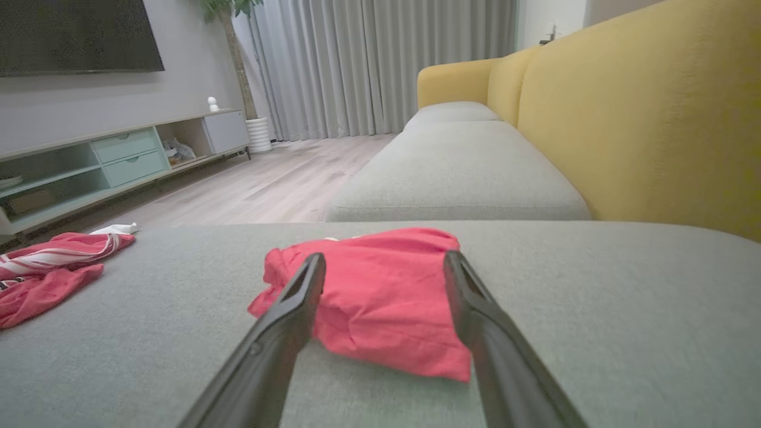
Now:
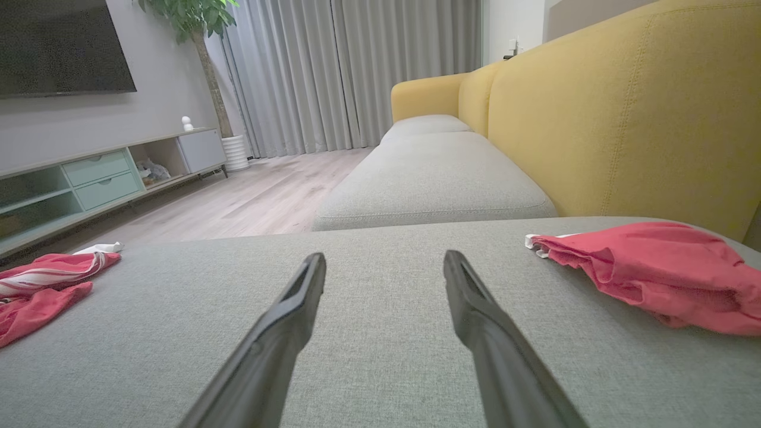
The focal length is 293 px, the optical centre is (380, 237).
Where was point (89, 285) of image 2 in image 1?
[100, 268]
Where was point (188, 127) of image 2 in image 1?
[213, 108]
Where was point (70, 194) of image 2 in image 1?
[99, 170]
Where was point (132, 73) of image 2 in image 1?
[161, 52]
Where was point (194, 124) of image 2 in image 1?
[219, 105]
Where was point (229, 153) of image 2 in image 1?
[253, 135]
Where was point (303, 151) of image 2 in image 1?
[325, 135]
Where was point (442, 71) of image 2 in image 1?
[472, 56]
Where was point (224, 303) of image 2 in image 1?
[228, 297]
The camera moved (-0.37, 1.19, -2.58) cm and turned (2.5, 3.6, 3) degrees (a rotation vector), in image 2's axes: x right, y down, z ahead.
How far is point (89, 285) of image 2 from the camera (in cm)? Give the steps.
Match in image 1: (100, 268)
Lens distortion: too large to triangulate
Depth ≈ 37.9 cm
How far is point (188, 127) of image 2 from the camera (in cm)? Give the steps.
Match in image 1: (213, 108)
Lens distortion: small
With the camera's turn undone = (213, 108) rotated by (-2.5, -3.6, -3) degrees = (185, 128)
Parallax in x = 185 − 188 = -3 px, too small to triangulate
Depth ≈ 271.3 cm
